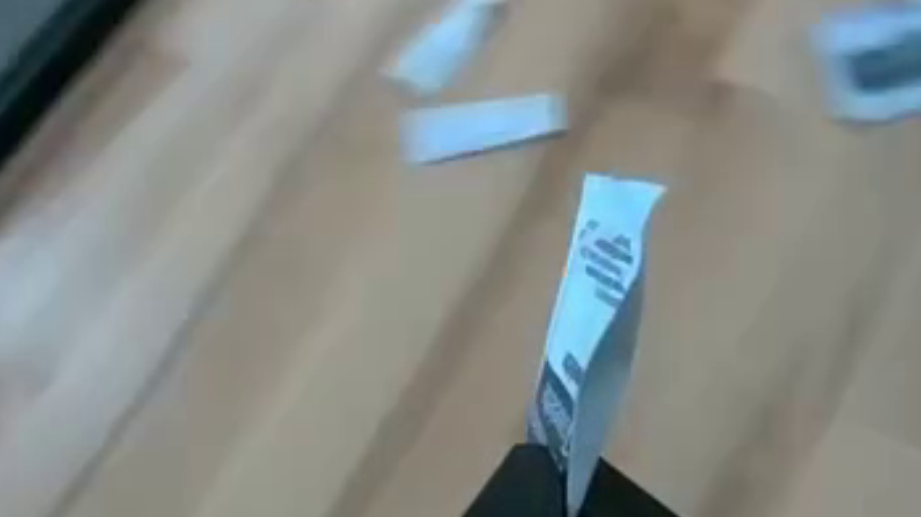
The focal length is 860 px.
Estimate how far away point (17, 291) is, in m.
0.35
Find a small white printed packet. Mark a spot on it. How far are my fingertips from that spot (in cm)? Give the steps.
Where the fingertips would meet: at (570, 486), depth ≈ 11.0 cm
Small white printed packet: at (603, 288), depth ≈ 9.5 cm
Ahead = object depth − fingertip depth = 9.5 − 11.0 = -1.5 cm
Right of the fingertips ≈ 0.2 cm
Down from the fingertips ≈ -2.4 cm
Straight-line distance = √(ahead² + right² + down²) = √((-1.5)² + 0.2² + (-2.4)²) = 2.8 cm
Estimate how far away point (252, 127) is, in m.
0.36
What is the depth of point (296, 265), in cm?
33.2
